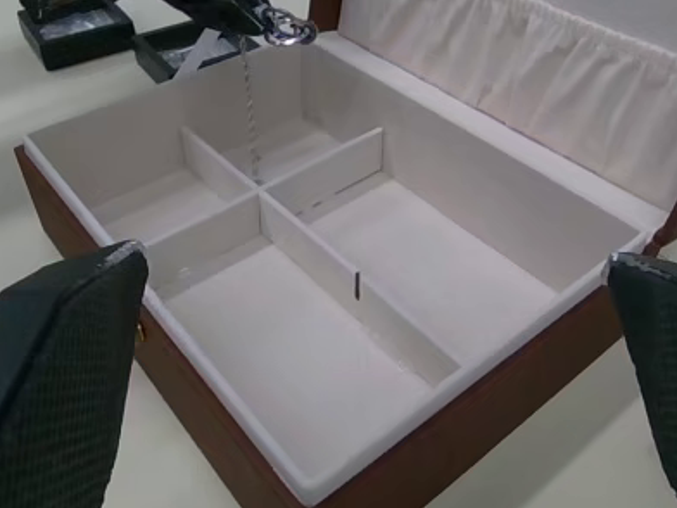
Q1. At which pixel can you see a black display case, and how far away, in cm? (Use "unknown" if it's out of view.)
A1. (80, 28), 46.7cm

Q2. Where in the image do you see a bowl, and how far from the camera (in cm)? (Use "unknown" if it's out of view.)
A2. unknown

